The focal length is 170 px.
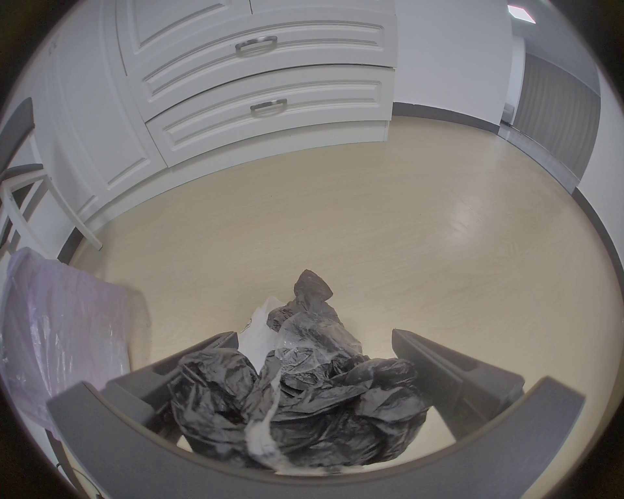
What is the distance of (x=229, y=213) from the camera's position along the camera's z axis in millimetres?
350

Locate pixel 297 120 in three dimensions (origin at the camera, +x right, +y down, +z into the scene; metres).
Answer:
(-0.044, -0.396, 0.437)

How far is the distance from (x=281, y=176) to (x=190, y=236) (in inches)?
10.57

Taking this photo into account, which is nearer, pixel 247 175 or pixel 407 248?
pixel 407 248

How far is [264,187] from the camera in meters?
0.40

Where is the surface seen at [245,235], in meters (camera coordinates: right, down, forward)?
(-0.124, -0.028, 0.301)

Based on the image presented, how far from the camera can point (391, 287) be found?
0.21 metres

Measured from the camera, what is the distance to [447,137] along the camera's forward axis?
2.007ft

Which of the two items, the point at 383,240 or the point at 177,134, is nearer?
the point at 383,240

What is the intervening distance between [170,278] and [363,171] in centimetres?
49.3

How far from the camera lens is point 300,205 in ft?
1.10

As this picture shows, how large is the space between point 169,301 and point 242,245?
16.5 centimetres

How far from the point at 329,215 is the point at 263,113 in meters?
0.40

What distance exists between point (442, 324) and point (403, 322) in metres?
0.05

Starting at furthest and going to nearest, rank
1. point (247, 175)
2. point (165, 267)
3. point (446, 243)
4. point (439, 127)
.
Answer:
point (439, 127) → point (247, 175) → point (165, 267) → point (446, 243)

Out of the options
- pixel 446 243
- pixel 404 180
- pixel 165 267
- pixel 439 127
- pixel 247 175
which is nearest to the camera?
pixel 446 243

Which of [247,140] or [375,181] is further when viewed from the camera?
[247,140]

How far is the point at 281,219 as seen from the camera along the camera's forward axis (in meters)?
0.32

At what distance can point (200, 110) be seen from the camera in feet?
1.13

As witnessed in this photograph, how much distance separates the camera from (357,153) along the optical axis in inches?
18.69

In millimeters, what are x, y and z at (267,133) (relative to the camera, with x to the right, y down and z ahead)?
(-140, -368, 461)

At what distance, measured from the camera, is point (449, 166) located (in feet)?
1.34

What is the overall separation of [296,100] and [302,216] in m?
0.38
